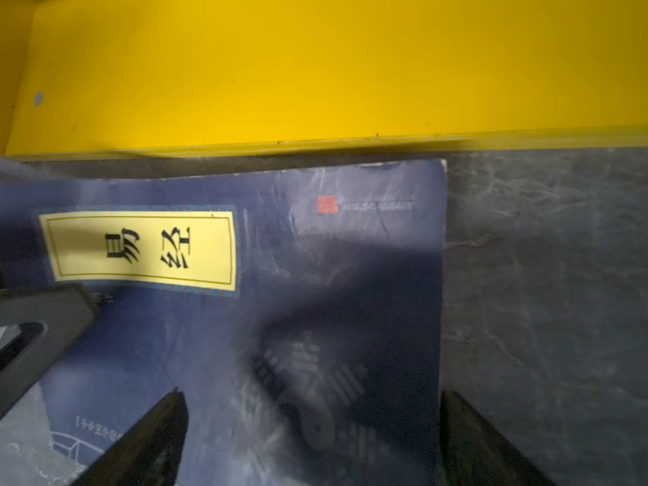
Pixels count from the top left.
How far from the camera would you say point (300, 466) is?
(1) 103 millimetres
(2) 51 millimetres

(1)

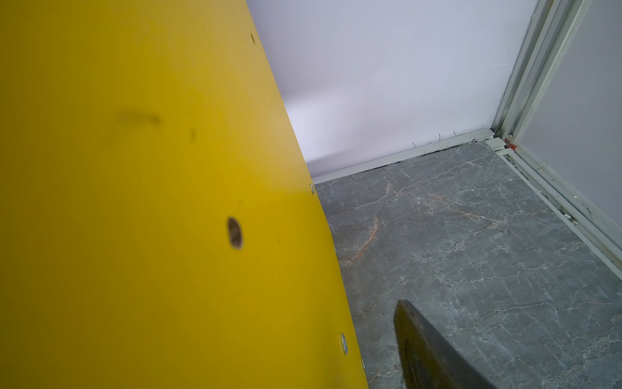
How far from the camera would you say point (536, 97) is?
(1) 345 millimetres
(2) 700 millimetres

(1)

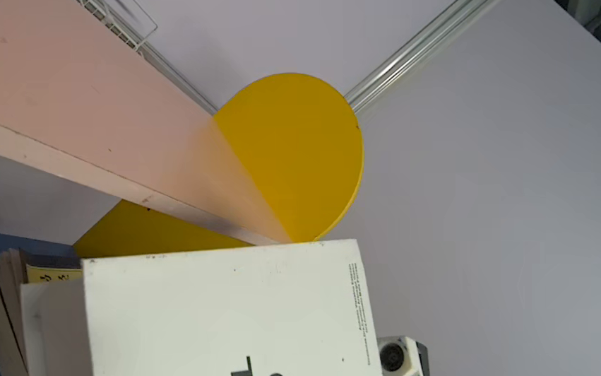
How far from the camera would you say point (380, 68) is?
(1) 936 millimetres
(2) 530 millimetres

(1)

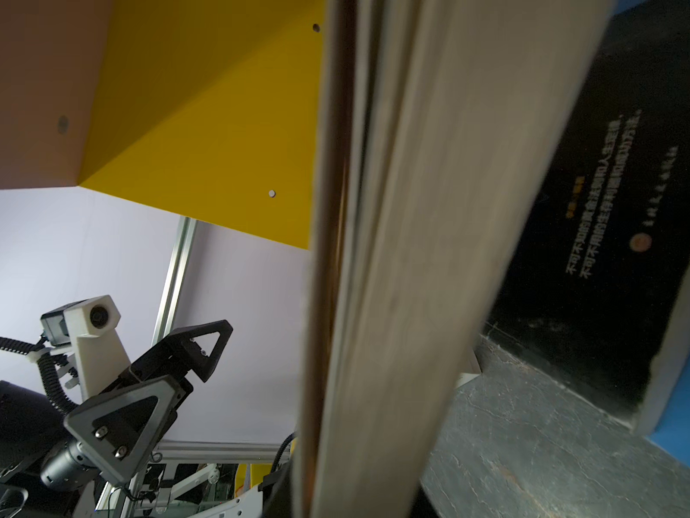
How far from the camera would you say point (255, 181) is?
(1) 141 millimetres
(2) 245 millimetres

(2)

